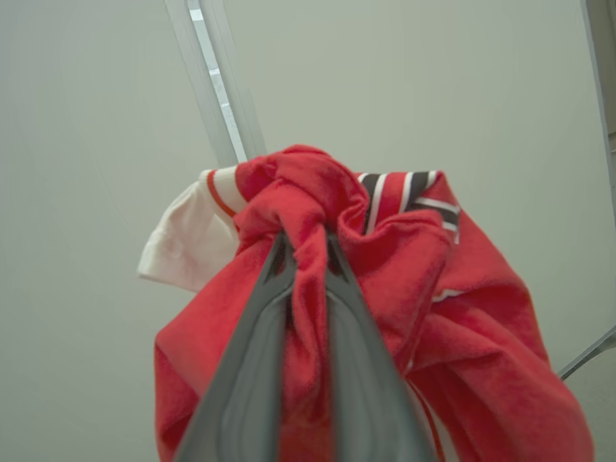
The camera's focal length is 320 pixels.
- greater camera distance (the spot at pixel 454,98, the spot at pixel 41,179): The spot at pixel 454,98
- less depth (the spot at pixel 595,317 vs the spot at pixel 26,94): The spot at pixel 26,94
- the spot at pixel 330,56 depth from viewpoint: 47.9 centimetres
